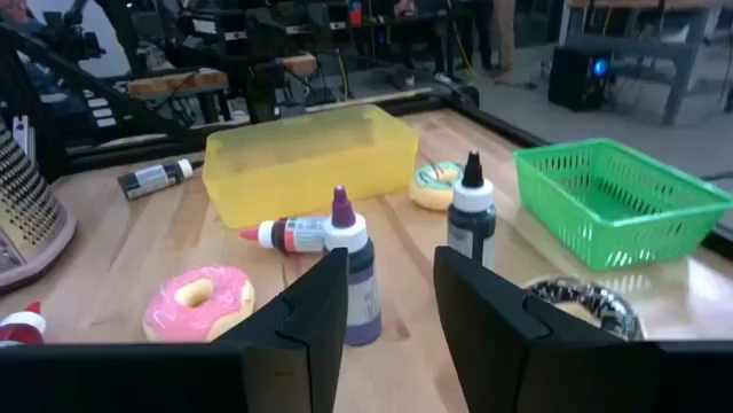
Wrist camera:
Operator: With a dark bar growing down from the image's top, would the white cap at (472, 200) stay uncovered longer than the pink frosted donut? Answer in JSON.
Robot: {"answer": "no"}
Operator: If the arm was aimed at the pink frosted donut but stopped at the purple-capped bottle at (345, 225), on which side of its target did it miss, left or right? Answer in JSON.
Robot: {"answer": "right"}
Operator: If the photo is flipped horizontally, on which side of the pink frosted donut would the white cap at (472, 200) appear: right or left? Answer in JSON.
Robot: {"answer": "left"}
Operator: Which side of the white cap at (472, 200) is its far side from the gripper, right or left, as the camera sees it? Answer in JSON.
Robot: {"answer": "right"}
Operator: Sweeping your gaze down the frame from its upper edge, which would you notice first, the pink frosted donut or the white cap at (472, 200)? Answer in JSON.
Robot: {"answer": "the white cap"}
